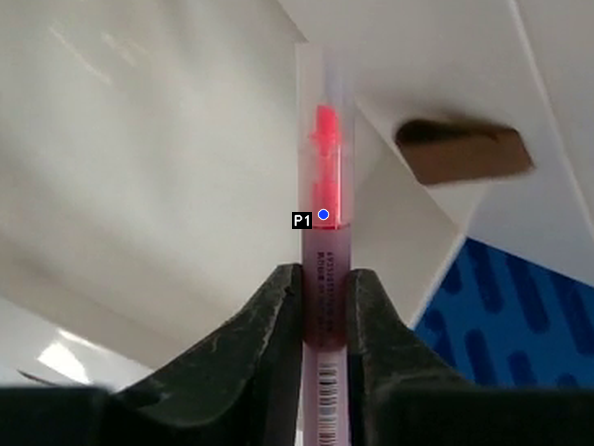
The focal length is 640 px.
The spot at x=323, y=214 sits 2.0 cm from the gripper's fingertips.
